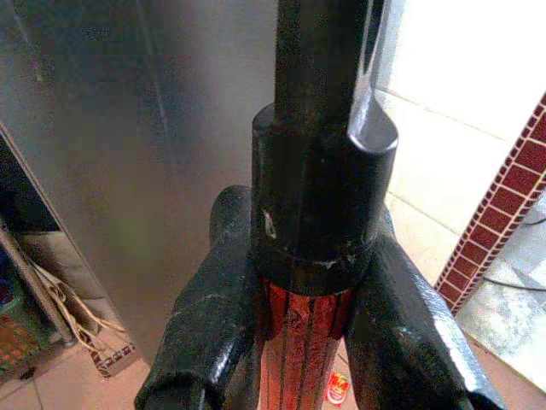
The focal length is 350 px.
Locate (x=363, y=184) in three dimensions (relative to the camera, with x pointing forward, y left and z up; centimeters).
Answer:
(5.5, -1.4, 0.3)

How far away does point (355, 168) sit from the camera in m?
0.053

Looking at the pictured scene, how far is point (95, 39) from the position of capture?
32.2 centimetres

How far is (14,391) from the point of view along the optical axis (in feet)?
2.576

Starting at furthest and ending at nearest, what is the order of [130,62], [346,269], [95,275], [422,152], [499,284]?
[499,284] → [422,152] → [95,275] → [130,62] → [346,269]

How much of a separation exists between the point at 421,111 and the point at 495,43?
174 millimetres

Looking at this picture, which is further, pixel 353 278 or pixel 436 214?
pixel 436 214

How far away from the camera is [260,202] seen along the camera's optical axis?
0.198 feet

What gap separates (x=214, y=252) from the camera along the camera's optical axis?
71 mm

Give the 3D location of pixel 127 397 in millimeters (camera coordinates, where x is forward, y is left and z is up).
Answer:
(768, 337, -441)

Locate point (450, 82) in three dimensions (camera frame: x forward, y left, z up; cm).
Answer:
(62.1, -31.3, 21.6)

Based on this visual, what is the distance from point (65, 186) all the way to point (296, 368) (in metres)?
0.381

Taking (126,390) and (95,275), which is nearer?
(95,275)

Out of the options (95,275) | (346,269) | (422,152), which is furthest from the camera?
(422,152)

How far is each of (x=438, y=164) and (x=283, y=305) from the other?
729 mm

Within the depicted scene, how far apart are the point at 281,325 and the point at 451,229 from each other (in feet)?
2.559

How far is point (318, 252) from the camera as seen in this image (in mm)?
60

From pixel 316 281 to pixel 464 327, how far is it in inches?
38.10

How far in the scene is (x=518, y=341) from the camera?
83.2 cm

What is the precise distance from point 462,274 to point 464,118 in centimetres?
35.5

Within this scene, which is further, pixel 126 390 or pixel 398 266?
pixel 126 390

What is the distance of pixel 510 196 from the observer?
24.10 inches

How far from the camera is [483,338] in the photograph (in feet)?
2.746
